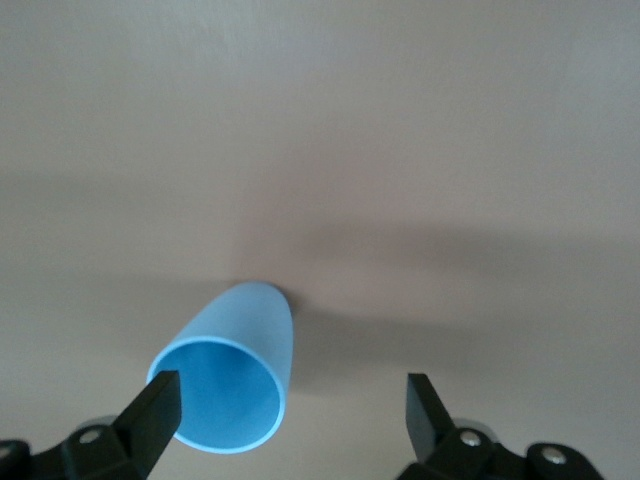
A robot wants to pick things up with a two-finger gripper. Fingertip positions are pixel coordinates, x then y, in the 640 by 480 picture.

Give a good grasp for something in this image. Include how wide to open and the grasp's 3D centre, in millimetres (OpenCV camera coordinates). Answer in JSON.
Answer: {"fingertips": [[161, 334], [299, 395]], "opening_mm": 90, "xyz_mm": [-54, 74, 230]}

